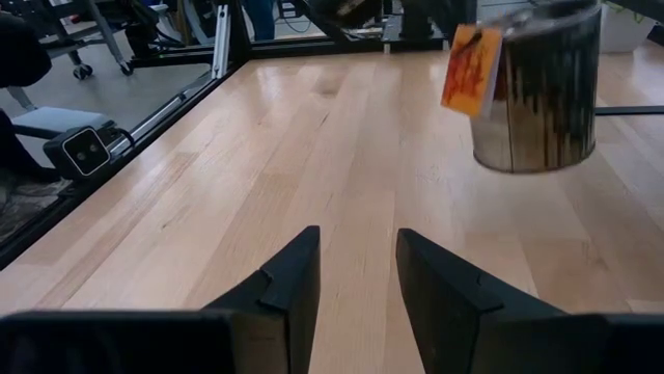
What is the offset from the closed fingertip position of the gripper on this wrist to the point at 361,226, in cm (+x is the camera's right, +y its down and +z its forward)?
(1.3, 1.4, 16.9)

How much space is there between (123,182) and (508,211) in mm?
393

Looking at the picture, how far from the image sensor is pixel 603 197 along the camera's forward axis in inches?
10.68

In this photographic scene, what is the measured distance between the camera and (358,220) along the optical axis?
0.936 ft

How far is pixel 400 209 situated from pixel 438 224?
35mm

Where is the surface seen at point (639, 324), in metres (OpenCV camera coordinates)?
(0.032, 0.014, 0.035)

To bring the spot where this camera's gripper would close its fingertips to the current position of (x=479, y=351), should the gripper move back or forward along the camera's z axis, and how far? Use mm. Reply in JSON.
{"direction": "back", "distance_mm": 50}

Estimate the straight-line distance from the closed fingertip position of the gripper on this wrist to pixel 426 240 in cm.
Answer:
2.1

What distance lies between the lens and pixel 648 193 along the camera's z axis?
0.270 meters

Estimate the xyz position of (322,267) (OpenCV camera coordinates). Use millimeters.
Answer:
(-8, 59, 249)

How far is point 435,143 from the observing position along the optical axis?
14.43 inches

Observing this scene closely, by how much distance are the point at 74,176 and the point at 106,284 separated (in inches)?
6.74

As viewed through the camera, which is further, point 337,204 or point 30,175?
point 30,175

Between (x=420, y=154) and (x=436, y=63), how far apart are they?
0.934ft

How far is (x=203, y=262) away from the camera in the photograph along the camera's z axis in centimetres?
26.7

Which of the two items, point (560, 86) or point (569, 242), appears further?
point (569, 242)

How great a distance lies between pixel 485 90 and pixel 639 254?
0.509 feet

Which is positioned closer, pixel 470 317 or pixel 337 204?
pixel 470 317

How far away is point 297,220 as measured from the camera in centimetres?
29.4

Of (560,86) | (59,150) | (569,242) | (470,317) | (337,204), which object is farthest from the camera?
(59,150)

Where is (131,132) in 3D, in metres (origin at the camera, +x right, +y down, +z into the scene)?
(-0.283, -0.076, 0.472)

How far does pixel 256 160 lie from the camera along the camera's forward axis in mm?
383

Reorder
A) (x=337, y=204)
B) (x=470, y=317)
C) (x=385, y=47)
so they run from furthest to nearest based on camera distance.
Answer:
(x=385, y=47) > (x=337, y=204) > (x=470, y=317)

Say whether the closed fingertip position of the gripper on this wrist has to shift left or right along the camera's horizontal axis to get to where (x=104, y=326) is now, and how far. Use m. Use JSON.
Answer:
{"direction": "left", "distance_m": 0.033}

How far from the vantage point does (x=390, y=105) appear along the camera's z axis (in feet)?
1.501

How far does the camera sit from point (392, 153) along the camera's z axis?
14.24 inches

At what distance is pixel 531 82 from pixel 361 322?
176mm
